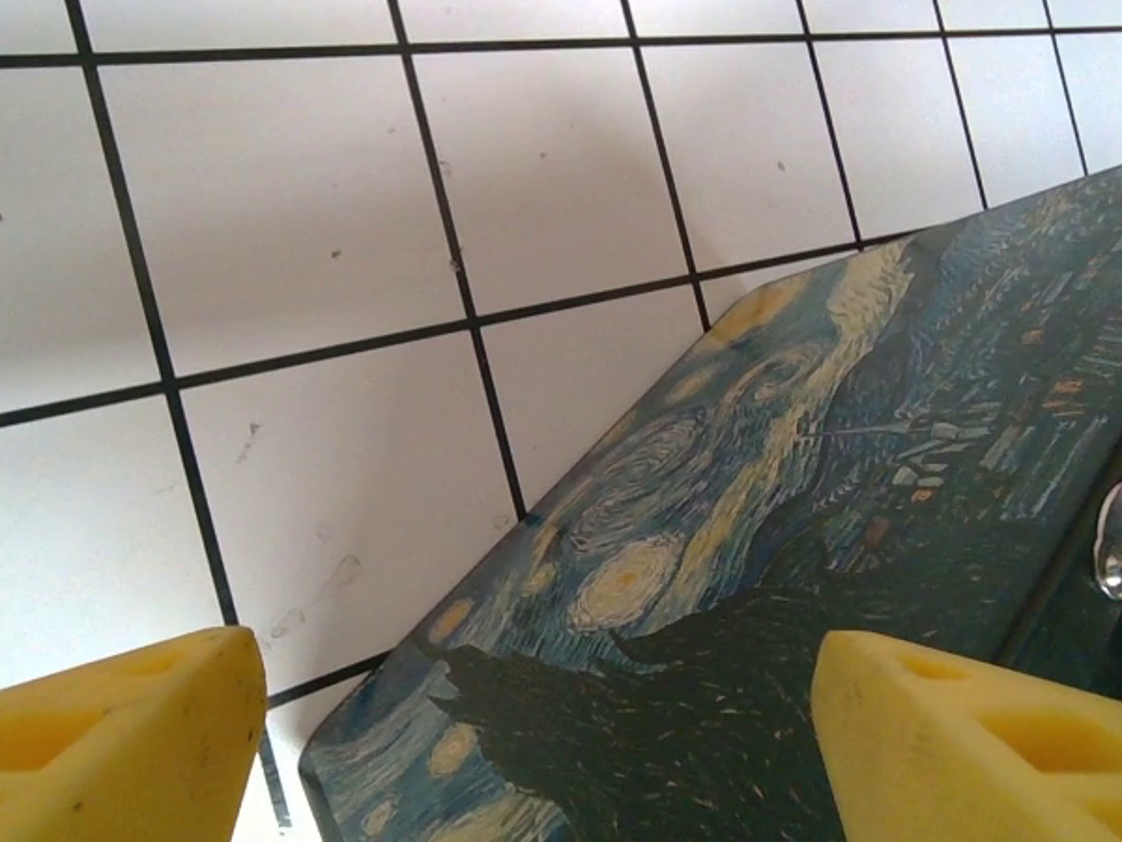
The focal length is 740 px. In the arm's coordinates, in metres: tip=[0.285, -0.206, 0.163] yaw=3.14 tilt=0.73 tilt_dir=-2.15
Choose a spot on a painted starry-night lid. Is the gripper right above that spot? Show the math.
Painted starry-night lid: at (876, 450)
Where the gripper would land: (319, 563)
Error right in the image ~ 0.084 m
Error up in the image ~ 0.030 m
Image right, in the arm's axes = (cos(yaw), sin(yaw)) = (cos(3.14), sin(3.14)) = (-1.000, 0.002)
Image up, in the arm's axes = (-sin(yaw), cos(yaw)) = (-0.002, -1.000)
Move = error right * image right + error up * image up = 0.084 * (-1.000, 0.002) + 0.030 * (-0.002, -1.000) = (-0.084, -0.030) m
New position = tip + move = (0.285, -0.206) + (-0.084, -0.030) = (0.201, -0.236) m
Distance to move = sqrt((-0.084)**2 + (-0.030)**2) = 0.089 m
Lined up (within 0.02 m)? 0.089 >= 0.02, so no
